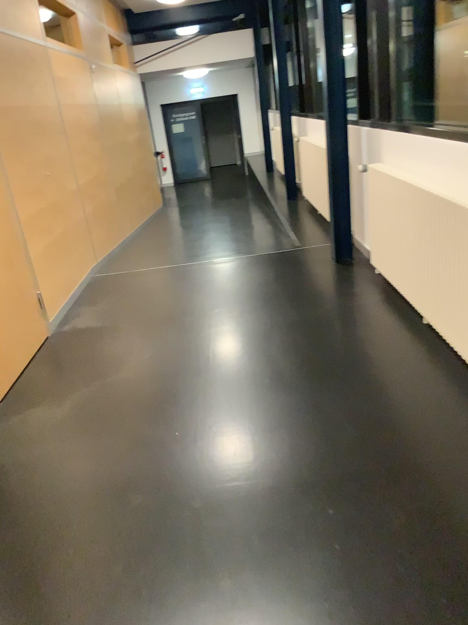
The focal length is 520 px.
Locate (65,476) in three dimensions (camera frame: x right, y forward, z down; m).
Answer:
(-0.71, 2.22, 0.73)

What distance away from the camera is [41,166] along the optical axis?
409 cm

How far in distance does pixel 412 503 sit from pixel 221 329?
5.97 feet

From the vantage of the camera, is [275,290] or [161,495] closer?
[161,495]

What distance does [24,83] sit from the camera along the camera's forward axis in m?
3.93

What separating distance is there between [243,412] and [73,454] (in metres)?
0.81

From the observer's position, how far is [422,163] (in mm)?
2947

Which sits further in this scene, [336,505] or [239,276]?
[239,276]

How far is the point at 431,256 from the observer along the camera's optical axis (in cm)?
271

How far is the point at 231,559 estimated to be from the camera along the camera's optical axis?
170 centimetres

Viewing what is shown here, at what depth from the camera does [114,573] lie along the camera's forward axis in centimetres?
171

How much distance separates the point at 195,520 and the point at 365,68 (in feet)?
12.1

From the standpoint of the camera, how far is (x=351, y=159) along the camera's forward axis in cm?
428

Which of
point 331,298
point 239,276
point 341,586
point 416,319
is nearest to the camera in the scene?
point 341,586

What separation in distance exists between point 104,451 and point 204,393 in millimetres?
601

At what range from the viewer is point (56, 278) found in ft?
13.4

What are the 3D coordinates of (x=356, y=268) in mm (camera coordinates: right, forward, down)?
(1009, 4254, -304)

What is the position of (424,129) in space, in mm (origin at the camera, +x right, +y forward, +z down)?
(1074, 2912, -989)

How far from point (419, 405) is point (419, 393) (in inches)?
4.1

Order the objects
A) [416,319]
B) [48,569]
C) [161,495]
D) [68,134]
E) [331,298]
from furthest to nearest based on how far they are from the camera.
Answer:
[68,134]
[331,298]
[416,319]
[161,495]
[48,569]

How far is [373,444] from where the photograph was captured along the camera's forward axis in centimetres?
214

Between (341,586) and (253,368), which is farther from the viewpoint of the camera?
(253,368)

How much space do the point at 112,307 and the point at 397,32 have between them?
298 centimetres
